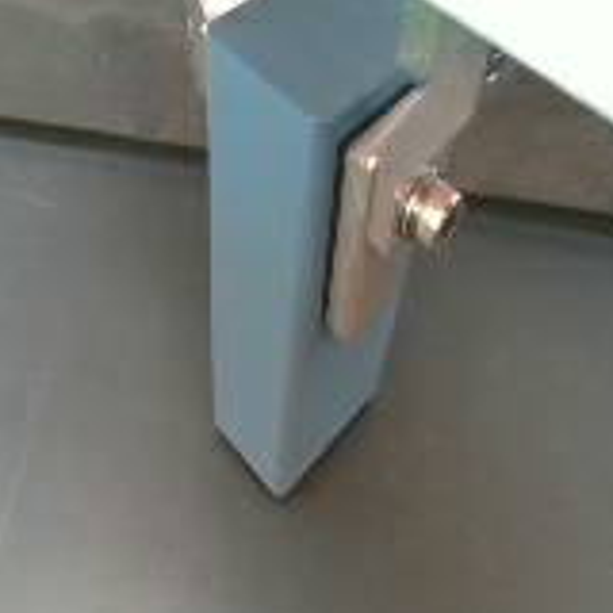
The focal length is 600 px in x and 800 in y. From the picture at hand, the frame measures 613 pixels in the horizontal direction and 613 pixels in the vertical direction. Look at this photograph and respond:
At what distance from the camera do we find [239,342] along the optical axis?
16.5 centimetres

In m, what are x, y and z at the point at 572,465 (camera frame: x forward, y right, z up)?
(0.204, 0.089, -0.040)

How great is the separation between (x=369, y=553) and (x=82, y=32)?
0.20 meters

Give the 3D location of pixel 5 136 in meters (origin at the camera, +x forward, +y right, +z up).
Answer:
(0.260, -0.133, 0.057)

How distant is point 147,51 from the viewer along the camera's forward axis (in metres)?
0.25

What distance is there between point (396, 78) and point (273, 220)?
3.3 cm

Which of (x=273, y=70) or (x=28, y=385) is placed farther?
(x=28, y=385)

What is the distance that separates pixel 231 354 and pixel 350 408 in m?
0.04

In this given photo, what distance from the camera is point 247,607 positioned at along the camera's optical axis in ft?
0.55

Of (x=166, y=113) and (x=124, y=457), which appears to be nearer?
(x=124, y=457)

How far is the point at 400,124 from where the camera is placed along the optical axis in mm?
120

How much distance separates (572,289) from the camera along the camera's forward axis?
24.7 cm

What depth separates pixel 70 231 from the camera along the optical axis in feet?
0.77

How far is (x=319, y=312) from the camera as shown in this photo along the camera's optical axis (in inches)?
5.78

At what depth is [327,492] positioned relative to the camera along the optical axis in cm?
18.9

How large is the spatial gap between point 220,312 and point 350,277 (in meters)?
0.05

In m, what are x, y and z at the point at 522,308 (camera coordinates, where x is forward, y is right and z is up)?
(0.239, 0.083, -0.001)

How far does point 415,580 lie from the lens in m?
0.18

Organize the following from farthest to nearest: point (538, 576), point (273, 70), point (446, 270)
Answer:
point (446, 270)
point (538, 576)
point (273, 70)

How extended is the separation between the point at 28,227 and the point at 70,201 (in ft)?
0.06

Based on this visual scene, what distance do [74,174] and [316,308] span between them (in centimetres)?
15.4

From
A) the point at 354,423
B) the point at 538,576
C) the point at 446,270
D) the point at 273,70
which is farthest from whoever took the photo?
the point at 446,270

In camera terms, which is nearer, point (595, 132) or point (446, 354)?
point (446, 354)
